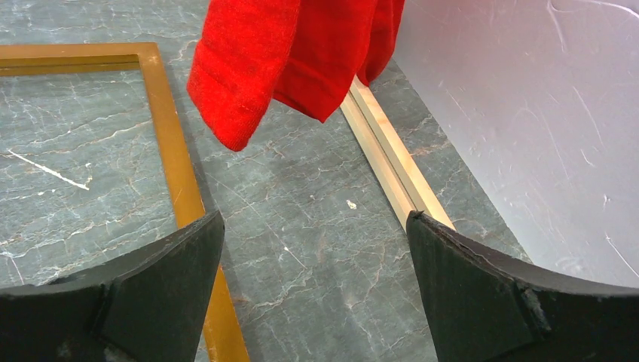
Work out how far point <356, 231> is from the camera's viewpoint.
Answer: I'd say 264 millimeters.
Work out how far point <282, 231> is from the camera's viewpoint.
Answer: I'd say 248 millimeters.
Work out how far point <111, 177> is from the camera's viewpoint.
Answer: I'd say 243 millimeters.
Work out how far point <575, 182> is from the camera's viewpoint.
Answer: I'd say 290 millimeters.
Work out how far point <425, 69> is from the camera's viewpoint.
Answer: I'd say 434 millimeters.
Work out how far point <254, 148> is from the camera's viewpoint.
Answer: I'd say 293 millimeters.
